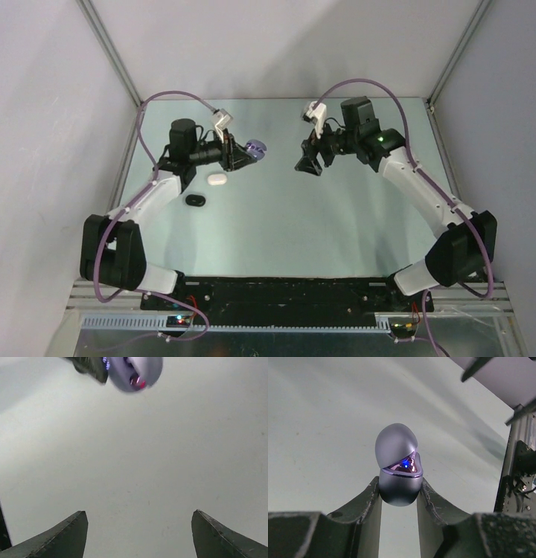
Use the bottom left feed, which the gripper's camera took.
Q: How much further along its pointing direction must the tool tip go to reach the level of the case at column 138, row 367 in centimeters?
A: Along where the gripper points, the separation between its tips and the case at column 138, row 367 is 10 cm.
